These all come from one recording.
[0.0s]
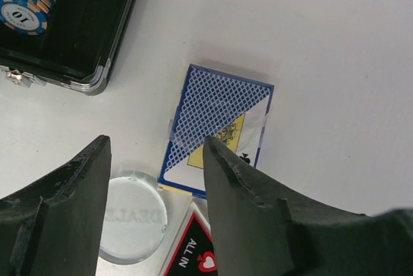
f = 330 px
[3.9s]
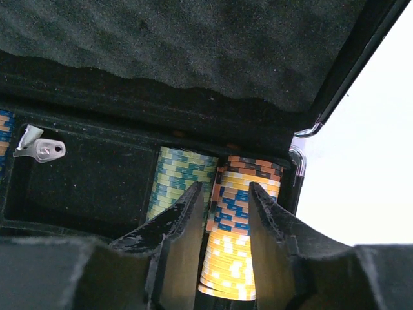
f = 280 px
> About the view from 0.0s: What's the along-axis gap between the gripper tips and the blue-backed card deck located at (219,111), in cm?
Estimated 6.4 cm.
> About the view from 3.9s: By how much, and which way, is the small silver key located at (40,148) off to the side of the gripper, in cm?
It comes to 13.4 cm to the left.
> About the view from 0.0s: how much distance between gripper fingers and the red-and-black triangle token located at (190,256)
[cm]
Approximately 13.0 cm.
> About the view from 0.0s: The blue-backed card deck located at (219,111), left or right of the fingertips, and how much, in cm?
Looks like 4.5 cm to the right.
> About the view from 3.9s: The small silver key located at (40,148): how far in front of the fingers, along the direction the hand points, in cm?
Roughly 4.8 cm.
